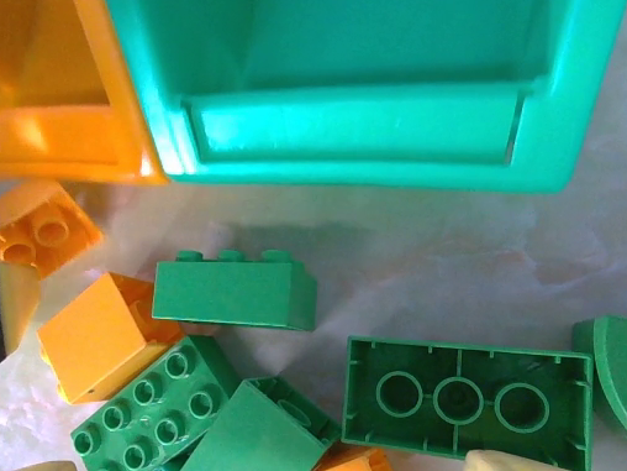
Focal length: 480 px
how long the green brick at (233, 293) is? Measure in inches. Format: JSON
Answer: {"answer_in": 2.2}
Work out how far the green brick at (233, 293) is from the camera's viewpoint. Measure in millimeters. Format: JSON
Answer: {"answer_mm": 151}
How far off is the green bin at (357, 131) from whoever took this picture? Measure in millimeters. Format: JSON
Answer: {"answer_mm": 137}
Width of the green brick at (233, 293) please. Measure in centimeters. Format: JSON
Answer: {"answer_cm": 2.5}
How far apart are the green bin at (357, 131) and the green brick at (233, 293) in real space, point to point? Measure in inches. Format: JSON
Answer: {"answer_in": 2.4}
